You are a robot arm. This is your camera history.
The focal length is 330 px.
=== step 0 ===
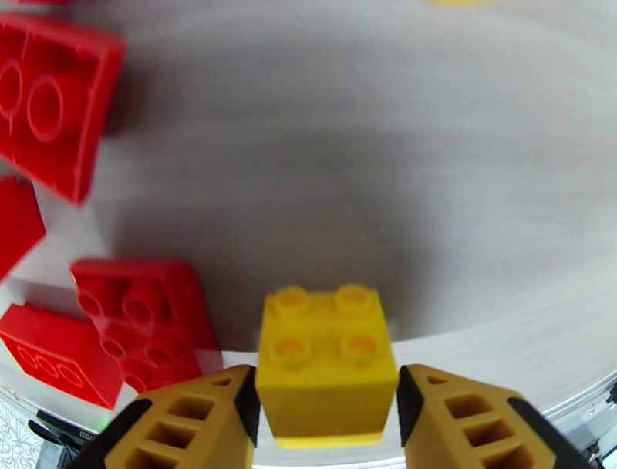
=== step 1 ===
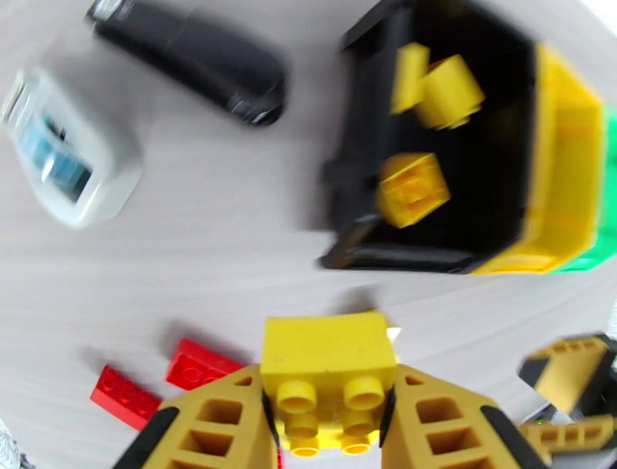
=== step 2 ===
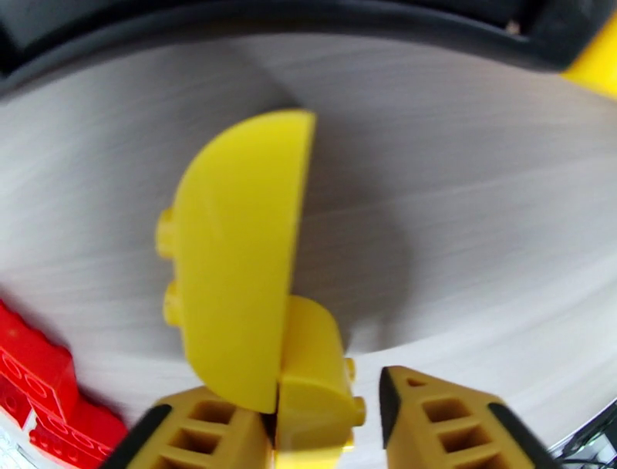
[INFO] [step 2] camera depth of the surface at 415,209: 8.1 centimetres.
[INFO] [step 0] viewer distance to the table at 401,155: 7.2 centimetres.
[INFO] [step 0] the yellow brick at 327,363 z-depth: 6.6 centimetres.
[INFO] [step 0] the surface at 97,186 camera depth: 7.0 centimetres.
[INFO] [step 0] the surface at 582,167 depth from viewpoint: 7.4 centimetres.
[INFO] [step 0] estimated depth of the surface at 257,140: 6.9 centimetres.
